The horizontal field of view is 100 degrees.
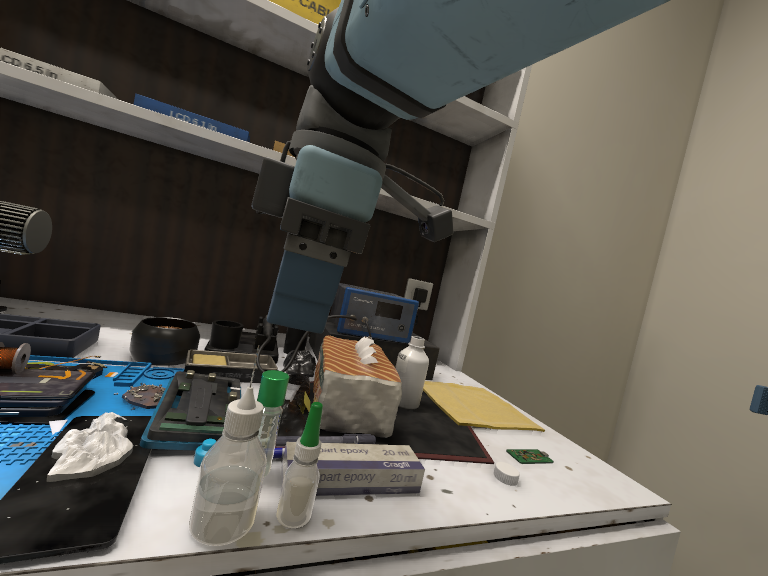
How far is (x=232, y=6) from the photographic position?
0.61 meters

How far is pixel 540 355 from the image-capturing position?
1.20m

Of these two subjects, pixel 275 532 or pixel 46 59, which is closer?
pixel 275 532

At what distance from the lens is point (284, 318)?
214mm

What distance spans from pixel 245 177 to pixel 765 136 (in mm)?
1740

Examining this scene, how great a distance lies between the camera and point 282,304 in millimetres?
212

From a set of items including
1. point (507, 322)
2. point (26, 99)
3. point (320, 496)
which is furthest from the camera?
point (507, 322)

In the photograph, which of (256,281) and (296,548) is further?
(256,281)

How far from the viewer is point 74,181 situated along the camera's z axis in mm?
659

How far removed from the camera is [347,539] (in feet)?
0.83

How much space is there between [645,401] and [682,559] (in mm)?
525

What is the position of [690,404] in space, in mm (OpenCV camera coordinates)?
(1132, 430, 1187)

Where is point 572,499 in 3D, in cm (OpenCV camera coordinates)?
(21.8, 24.5, 37.2)

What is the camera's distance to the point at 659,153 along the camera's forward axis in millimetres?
1296

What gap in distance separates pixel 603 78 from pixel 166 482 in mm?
1592

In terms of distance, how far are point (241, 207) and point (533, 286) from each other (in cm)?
97.1

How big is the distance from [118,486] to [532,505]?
0.38 m

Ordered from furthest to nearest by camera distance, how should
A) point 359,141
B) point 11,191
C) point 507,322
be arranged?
1. point 507,322
2. point 11,191
3. point 359,141

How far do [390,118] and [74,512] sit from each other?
0.35 metres

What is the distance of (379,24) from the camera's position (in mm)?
130

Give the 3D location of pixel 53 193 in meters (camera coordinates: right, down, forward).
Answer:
(-0.669, -0.191, 0.650)

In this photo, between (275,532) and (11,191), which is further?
(11,191)

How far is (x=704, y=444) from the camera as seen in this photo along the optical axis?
3.716 ft
